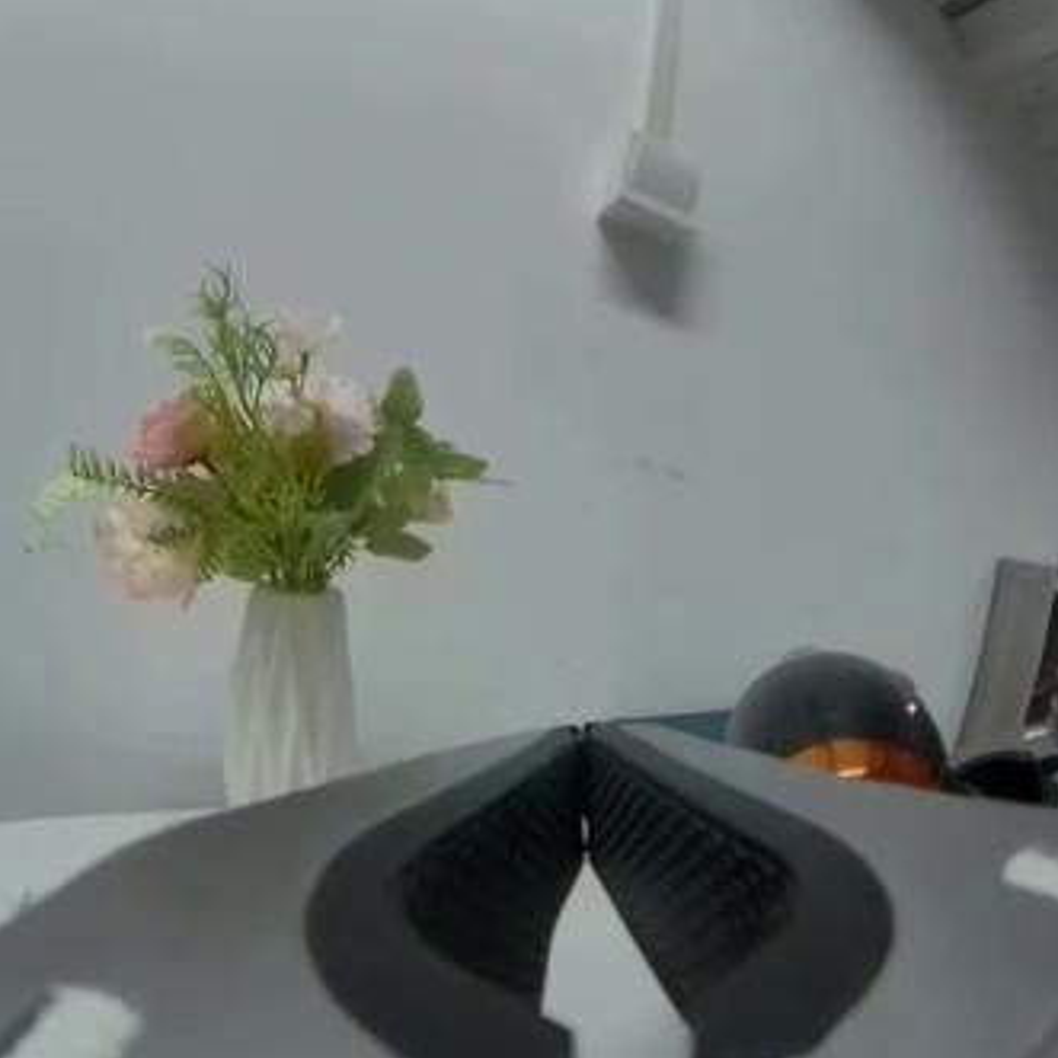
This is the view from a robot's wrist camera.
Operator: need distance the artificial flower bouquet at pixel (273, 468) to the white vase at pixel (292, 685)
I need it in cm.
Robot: 10.8 centimeters
